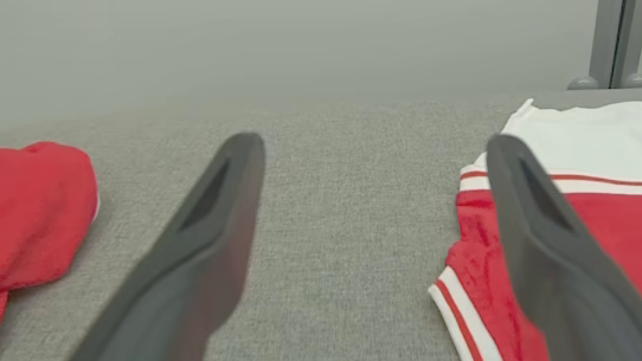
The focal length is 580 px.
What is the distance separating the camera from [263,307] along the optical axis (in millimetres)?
272

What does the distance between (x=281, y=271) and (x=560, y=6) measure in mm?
541

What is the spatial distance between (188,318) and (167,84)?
74.3 centimetres

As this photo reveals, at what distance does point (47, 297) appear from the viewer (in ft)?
0.979

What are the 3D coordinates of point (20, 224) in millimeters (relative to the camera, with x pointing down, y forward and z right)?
(20, 300, -144)

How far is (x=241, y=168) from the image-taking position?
9.4 centimetres

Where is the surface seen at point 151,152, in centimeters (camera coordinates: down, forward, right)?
(-2.1, 41.5, -11.5)

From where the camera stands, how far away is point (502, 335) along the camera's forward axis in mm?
237

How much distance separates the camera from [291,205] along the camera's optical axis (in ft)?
1.095

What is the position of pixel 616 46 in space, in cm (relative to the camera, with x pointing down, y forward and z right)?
(-17.0, 68.9, 37.9)

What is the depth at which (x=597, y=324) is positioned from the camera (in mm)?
68

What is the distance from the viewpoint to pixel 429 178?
338 millimetres

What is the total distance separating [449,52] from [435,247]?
47.3 cm

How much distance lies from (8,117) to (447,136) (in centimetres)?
68.8

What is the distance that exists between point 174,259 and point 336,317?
190 mm

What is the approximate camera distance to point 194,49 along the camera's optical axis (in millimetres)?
745

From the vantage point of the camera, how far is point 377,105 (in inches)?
17.03

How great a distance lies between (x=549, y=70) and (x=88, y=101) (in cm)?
61.2
